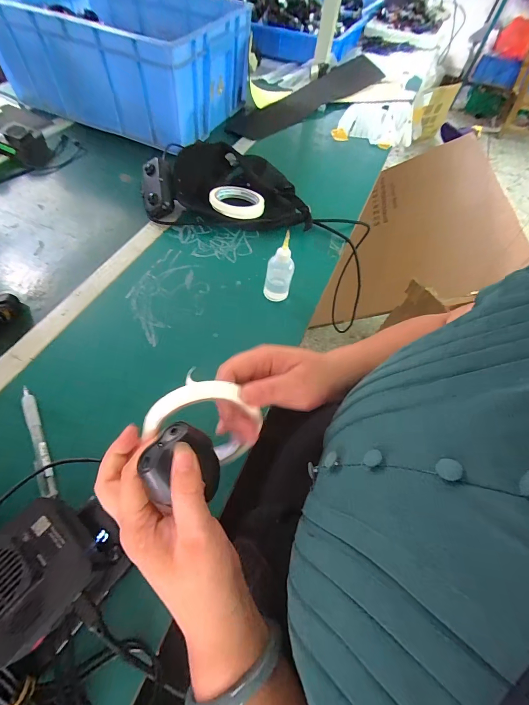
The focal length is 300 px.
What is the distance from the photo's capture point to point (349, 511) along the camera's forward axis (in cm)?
19.6

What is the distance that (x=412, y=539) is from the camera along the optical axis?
165 mm

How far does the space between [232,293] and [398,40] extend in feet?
4.092

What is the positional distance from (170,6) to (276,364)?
959mm

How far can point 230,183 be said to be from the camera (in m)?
0.547

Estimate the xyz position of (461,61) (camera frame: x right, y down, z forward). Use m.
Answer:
(1.279, -1.901, 1.905)

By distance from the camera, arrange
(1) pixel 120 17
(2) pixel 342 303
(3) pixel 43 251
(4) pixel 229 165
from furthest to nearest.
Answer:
(2) pixel 342 303 > (1) pixel 120 17 > (4) pixel 229 165 > (3) pixel 43 251

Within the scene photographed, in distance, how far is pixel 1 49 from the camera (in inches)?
22.52

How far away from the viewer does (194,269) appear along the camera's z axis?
18.85 inches

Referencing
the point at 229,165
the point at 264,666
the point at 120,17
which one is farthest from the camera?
the point at 120,17

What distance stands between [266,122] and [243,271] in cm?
58.4

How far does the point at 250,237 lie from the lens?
52.3cm

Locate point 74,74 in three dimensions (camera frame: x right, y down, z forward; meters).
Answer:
(-0.403, -0.592, 0.575)

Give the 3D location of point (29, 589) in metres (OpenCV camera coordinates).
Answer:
(-0.169, 0.168, 0.223)

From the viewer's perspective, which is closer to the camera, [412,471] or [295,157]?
[412,471]

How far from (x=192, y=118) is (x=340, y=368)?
2.202 feet

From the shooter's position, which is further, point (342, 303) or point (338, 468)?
point (342, 303)

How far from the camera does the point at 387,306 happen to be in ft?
4.576

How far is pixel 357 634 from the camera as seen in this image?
154mm

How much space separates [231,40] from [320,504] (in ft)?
2.982

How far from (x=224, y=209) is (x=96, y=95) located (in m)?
0.446

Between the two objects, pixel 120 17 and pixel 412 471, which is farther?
pixel 120 17

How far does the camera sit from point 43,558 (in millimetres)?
237
